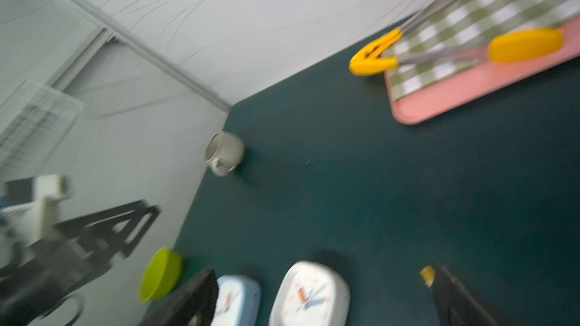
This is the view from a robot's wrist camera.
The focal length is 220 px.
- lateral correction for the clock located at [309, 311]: Left.
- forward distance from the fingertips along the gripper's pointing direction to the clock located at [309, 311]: 0.106 m.
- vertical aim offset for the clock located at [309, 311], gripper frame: Down by 0.200 m.
